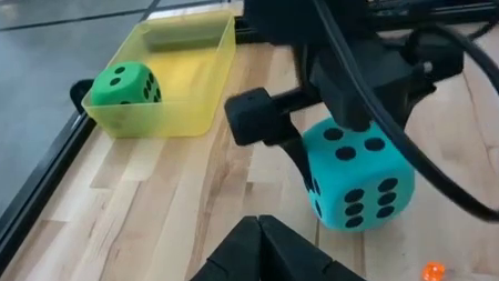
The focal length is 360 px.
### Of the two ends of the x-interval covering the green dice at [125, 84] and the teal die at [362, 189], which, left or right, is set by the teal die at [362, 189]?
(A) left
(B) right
B

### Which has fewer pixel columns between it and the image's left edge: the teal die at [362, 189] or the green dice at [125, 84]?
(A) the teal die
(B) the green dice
B

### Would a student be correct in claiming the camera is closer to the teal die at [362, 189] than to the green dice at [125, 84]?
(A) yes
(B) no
A

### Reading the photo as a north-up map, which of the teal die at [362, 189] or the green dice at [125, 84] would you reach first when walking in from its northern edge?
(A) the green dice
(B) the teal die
A

